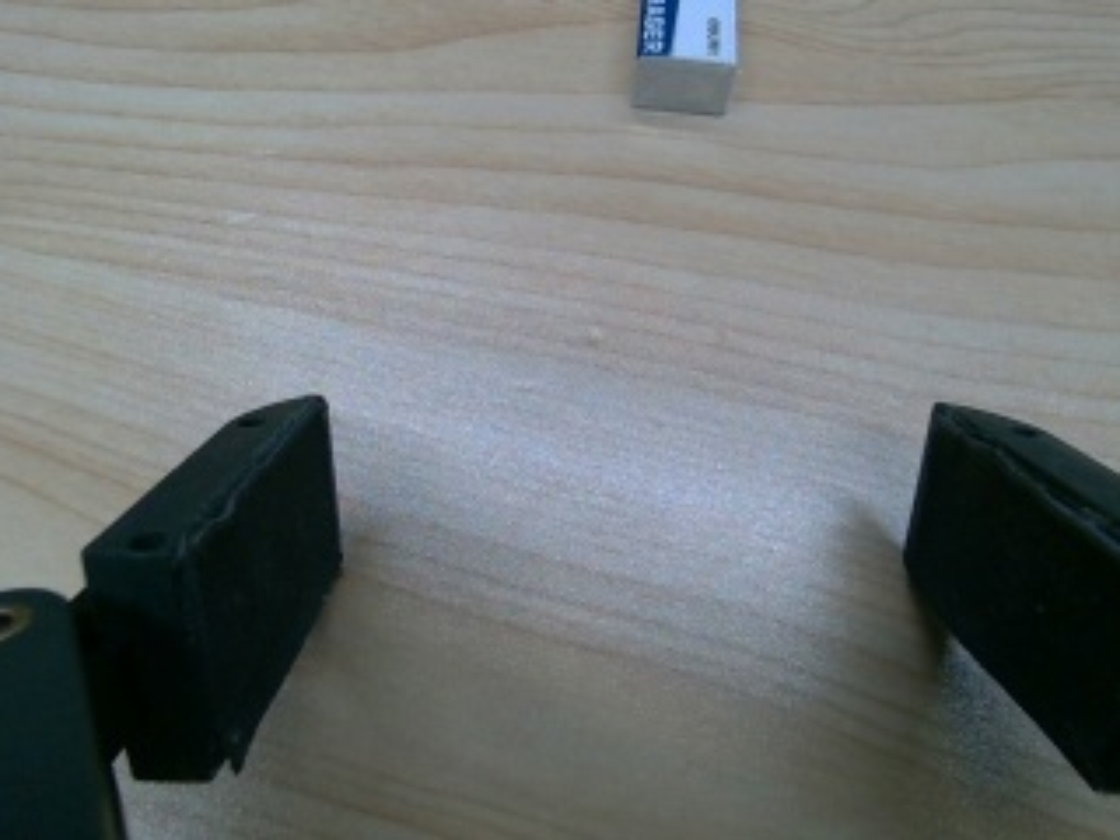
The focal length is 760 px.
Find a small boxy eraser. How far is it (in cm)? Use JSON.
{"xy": [687, 85], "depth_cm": 13.5}
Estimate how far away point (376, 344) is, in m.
0.12
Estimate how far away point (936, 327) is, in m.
0.12
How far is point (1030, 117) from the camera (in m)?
0.14
